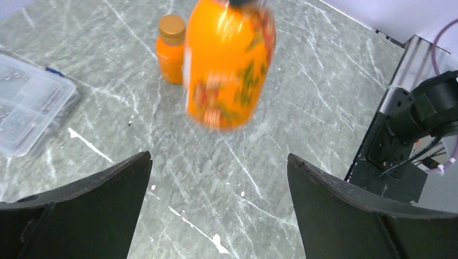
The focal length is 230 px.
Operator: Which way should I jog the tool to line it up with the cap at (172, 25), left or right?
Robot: Left
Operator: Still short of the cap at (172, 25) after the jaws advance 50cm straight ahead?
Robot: Nope
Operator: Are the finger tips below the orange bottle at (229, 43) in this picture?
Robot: Yep
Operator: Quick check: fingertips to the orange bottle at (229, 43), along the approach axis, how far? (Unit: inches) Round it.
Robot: Around 2in
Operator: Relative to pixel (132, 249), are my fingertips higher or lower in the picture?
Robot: Higher
